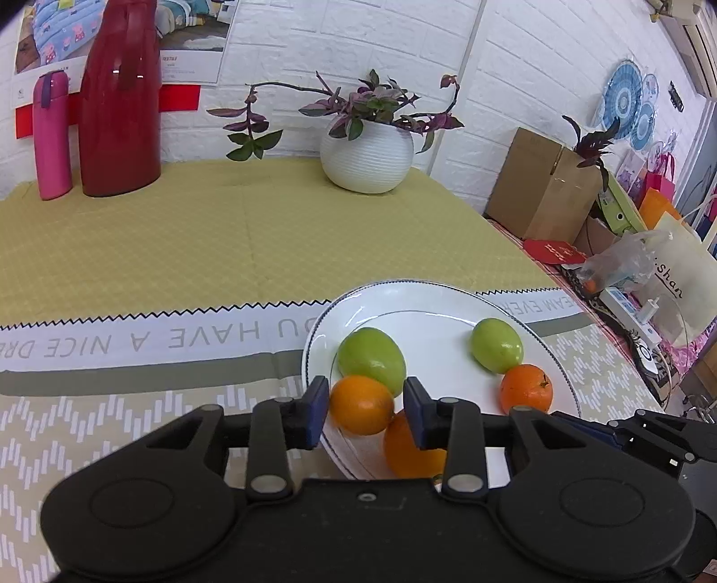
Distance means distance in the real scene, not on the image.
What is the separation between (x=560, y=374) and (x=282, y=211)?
34.5cm

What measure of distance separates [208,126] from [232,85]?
8.0cm

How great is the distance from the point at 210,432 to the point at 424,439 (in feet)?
0.219

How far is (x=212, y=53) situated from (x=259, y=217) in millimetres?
314

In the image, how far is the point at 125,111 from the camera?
0.957ft

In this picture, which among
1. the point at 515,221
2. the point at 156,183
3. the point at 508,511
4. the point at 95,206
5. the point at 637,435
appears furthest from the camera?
the point at 515,221

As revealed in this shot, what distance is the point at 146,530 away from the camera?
3.9cm

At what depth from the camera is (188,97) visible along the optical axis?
0.399 meters

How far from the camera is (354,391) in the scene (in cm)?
15.4

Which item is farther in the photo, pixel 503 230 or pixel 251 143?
pixel 503 230

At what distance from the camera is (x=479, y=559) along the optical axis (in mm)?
40

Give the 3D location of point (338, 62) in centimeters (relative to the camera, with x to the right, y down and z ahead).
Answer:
(-5.1, -41.9, 45.7)

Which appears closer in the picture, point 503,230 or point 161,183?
point 161,183

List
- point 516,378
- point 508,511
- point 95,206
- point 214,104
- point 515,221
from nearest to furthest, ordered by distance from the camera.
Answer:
point 508,511
point 516,378
point 95,206
point 214,104
point 515,221

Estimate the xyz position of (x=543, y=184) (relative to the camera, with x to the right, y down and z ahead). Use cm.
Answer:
(39.4, -27.6, 63.7)

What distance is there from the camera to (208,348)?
0.212 m

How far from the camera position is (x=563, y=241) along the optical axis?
2.569 ft

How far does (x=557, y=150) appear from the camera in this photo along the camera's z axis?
584 millimetres

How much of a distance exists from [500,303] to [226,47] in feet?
1.782

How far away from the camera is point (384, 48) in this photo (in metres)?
0.462

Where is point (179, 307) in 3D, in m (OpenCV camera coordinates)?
(-0.148, 0.001, 0.231)

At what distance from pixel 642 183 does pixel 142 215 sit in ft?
5.580

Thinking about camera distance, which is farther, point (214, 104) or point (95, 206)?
point (214, 104)
